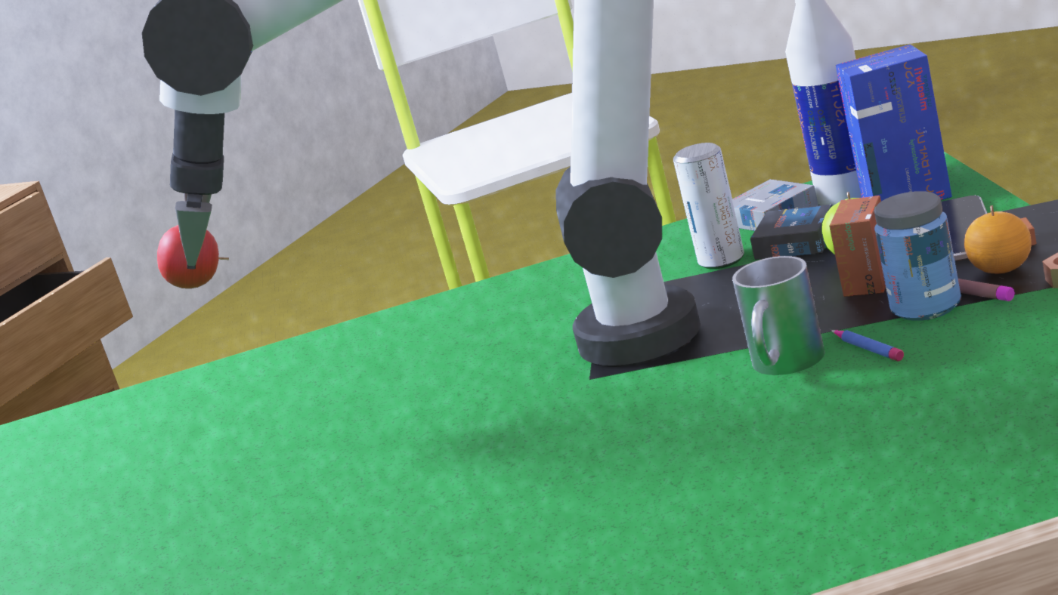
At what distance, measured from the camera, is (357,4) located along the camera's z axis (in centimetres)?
487.3

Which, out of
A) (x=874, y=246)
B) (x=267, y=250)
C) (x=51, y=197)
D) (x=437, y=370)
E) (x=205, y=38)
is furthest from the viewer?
(x=267, y=250)

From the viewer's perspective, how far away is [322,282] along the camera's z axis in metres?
4.19

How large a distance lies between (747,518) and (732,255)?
0.55 metres

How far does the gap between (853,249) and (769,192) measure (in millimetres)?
306

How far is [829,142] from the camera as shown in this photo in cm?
188.1

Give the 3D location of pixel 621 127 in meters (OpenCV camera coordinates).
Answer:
(0.090, -0.164, 1.586)

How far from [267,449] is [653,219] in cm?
46.5

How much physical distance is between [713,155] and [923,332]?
348 millimetres

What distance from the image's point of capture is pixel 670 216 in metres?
3.14

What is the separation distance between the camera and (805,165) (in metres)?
4.06

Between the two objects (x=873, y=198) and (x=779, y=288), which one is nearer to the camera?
(x=779, y=288)

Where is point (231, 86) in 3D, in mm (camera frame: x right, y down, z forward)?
(-283, -201, 1560)

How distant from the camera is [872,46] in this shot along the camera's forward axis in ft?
16.02

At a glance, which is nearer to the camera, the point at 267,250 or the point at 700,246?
the point at 700,246

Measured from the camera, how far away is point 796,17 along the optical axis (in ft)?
6.09

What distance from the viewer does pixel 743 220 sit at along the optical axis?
191.9cm
